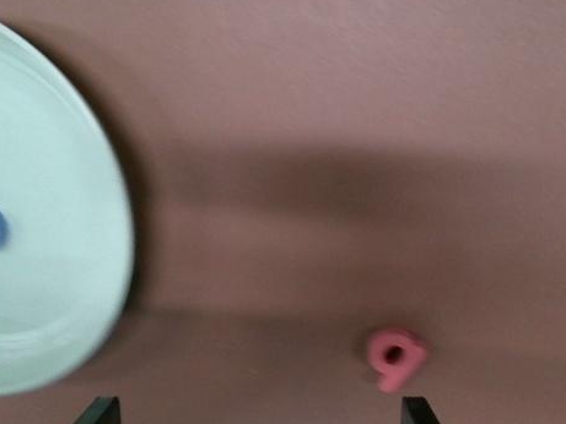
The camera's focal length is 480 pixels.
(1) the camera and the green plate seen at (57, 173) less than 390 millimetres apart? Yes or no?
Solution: yes
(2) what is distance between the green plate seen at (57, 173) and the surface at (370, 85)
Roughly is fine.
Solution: approx. 157 millimetres
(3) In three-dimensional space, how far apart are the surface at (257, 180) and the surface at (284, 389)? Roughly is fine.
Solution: approx. 117 millimetres
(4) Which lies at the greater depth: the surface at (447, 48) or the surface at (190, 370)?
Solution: the surface at (190, 370)
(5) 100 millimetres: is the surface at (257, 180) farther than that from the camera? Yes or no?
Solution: yes
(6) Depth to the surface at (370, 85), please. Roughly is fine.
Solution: approx. 215 millimetres
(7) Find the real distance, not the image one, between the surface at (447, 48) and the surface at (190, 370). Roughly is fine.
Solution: approx. 210 millimetres
